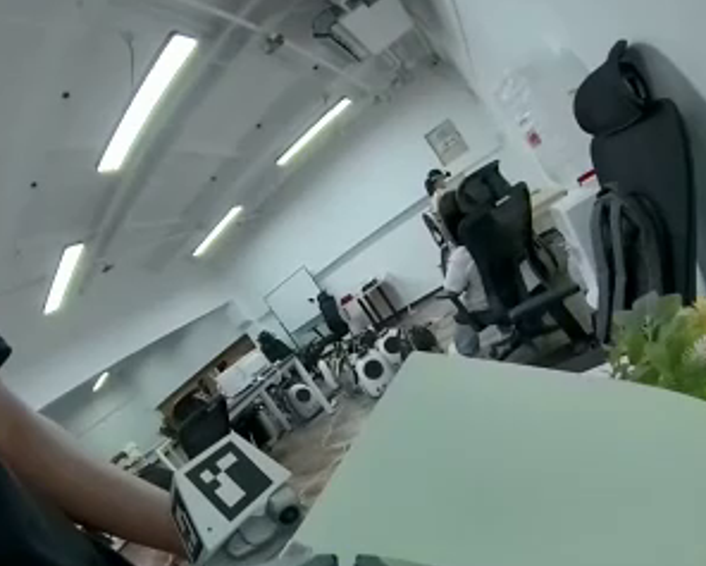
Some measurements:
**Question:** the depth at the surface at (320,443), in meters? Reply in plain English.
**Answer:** The distance between the lens and the surface at (320,443) is 2.887 meters.

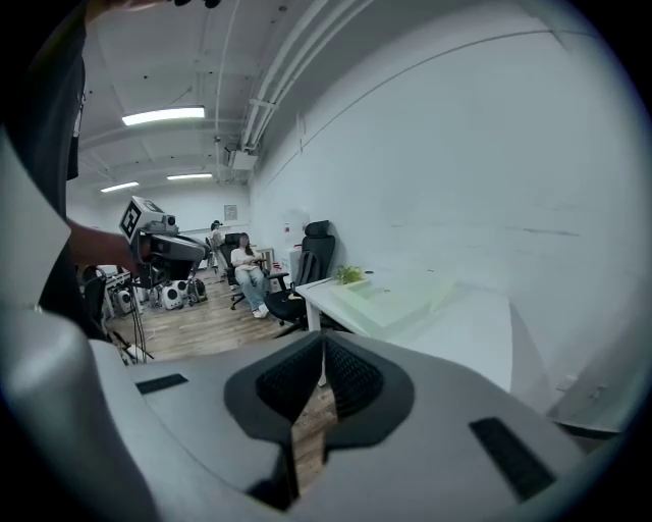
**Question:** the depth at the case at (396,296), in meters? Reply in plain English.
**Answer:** The distance between the lens and the case at (396,296) is 0.627 meters.

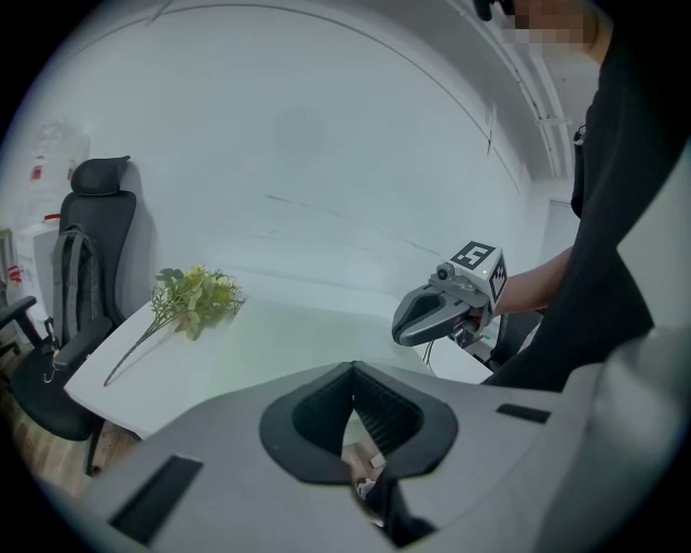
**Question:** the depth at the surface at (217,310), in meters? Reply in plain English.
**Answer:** The distance between the lens and the surface at (217,310) is 0.305 meters.

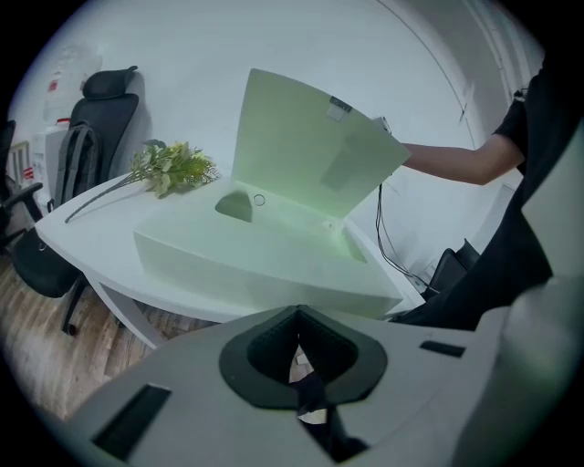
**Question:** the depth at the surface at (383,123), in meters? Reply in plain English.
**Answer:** The distance between the lens and the surface at (383,123) is 0.237 meters.

